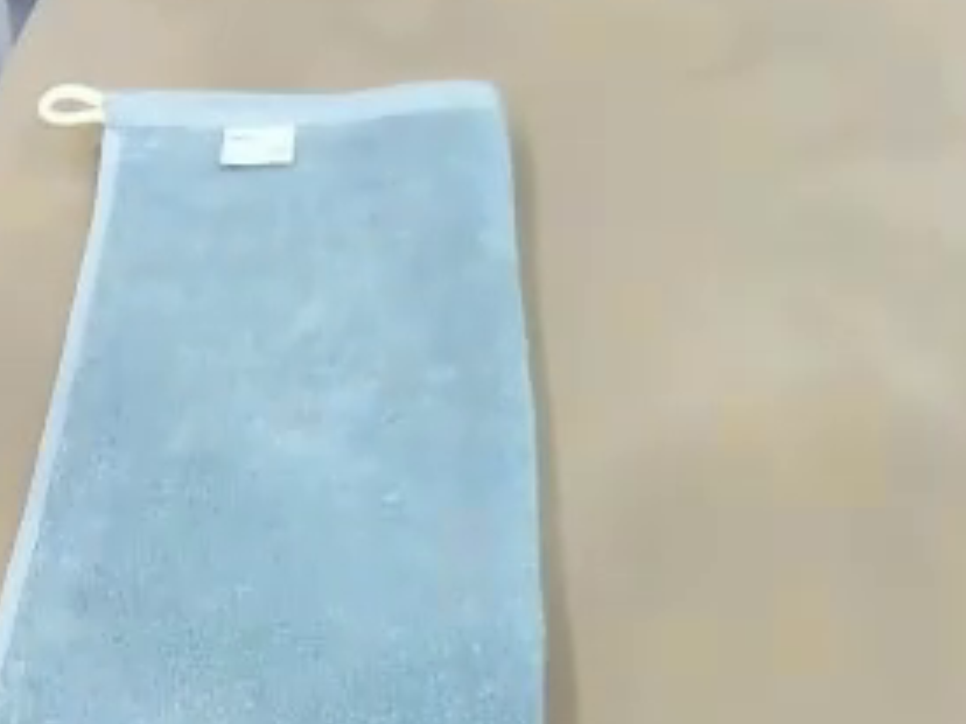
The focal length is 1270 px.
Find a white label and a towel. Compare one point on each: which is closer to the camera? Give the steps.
White label: pixel (253, 148), depth ≈ 55.5 cm
Towel: pixel (267, 627), depth ≈ 40.6 cm
Compare the depths: 40.6 < 55.5
Closer to the camera: towel
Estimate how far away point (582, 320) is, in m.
0.498
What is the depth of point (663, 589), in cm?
42.3
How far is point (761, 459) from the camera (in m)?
0.458
